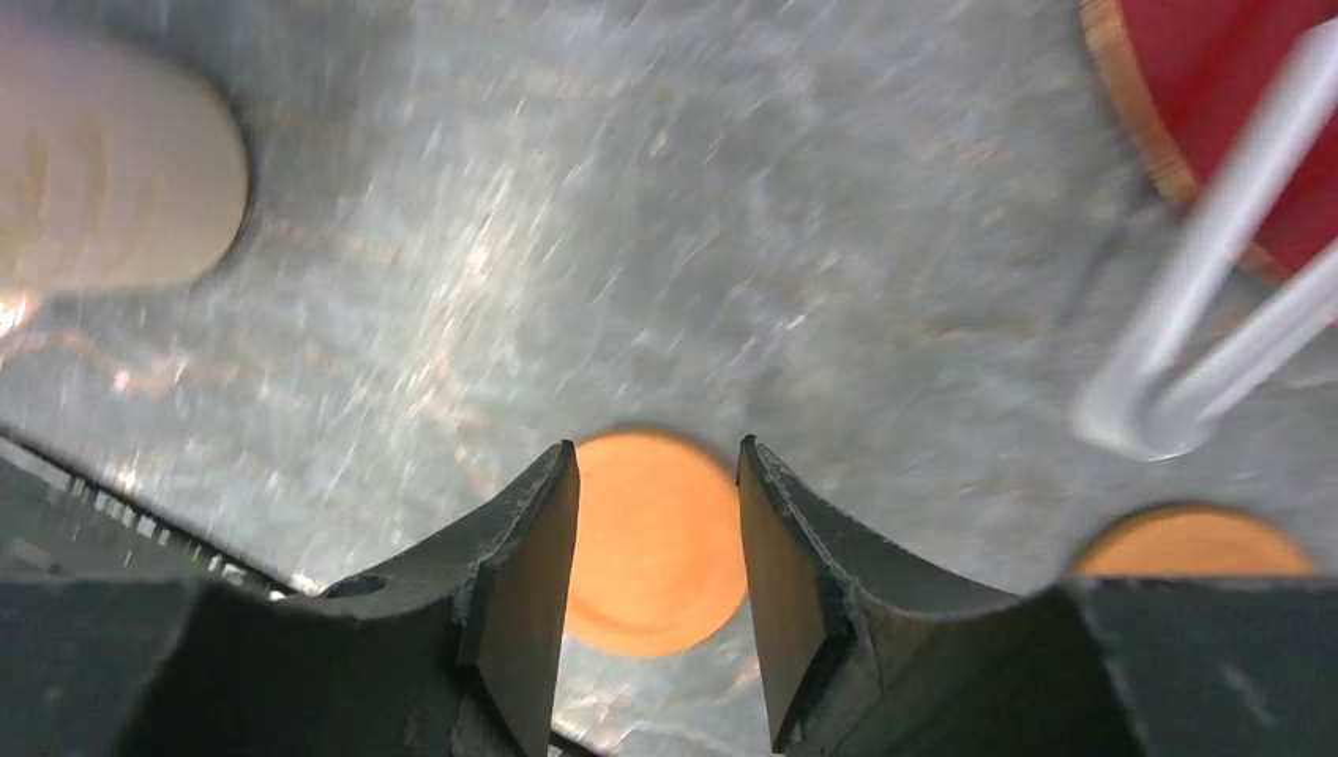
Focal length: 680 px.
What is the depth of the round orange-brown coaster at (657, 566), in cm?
27.4
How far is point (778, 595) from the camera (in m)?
0.097
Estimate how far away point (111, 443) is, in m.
0.278
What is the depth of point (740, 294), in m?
0.246
